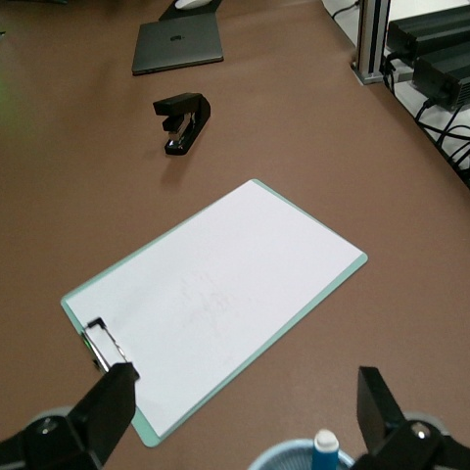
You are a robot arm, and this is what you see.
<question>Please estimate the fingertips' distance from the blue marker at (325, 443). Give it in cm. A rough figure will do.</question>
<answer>That's about 10 cm.</answer>
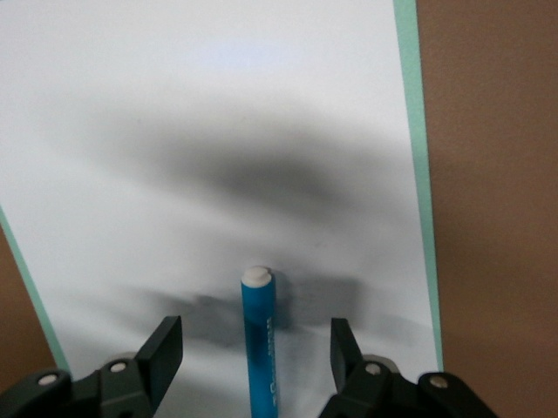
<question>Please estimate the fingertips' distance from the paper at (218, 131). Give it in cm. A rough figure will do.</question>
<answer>That's about 10 cm.</answer>
